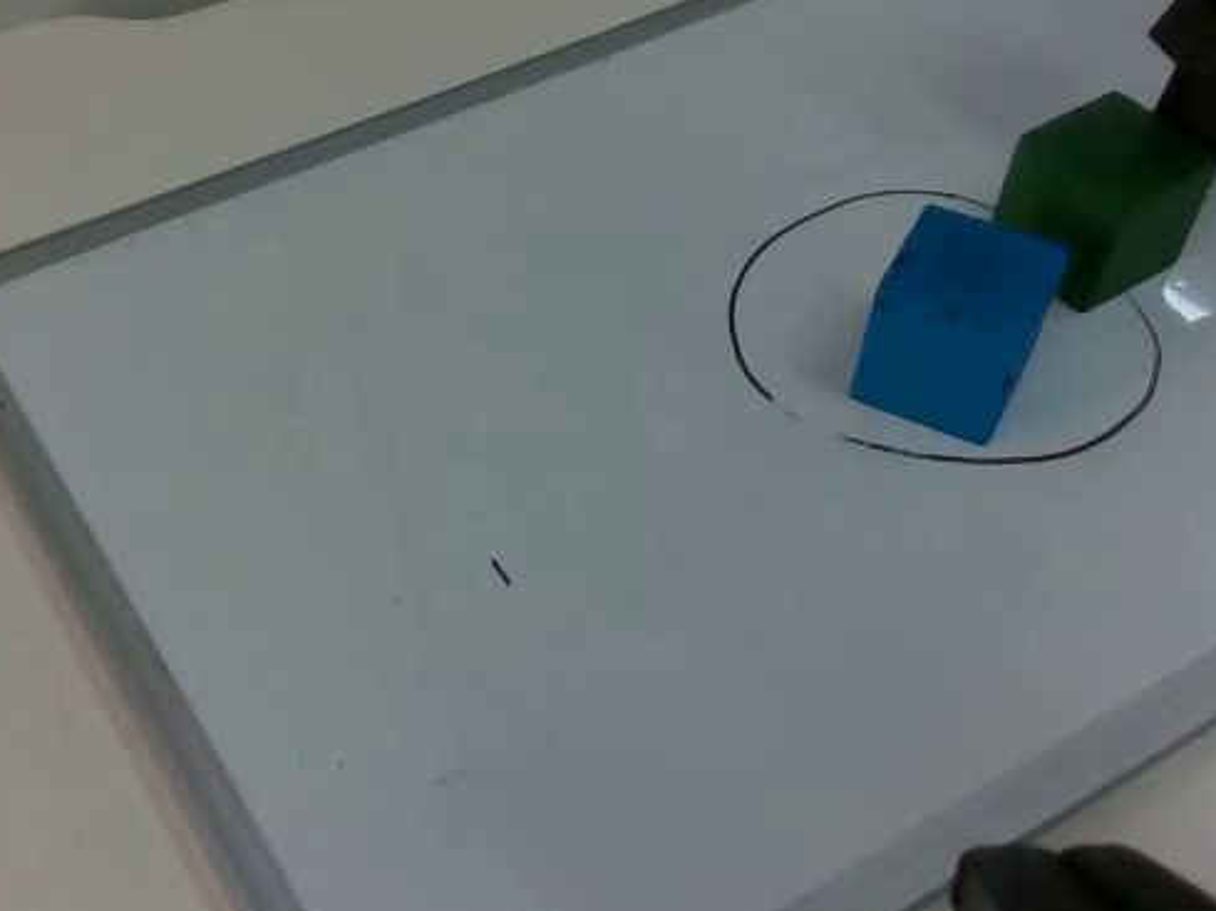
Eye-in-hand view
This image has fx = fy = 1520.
To keep a tool well away from the green cube located at (1110, 182), on which side of the circle should it wait, right or left in the image?
(A) right
(B) left
(B) left

Which side of the circle, left or right from the camera's view, is nearer to the green cube located at (1110, 182) for a hand to reach in?
(A) right
(B) left
(A) right

The blue cube located at (969, 289) sits toward which compass direction, west or east, if this photo was taken with the camera level and looking south?
(A) west
(B) east
(A) west

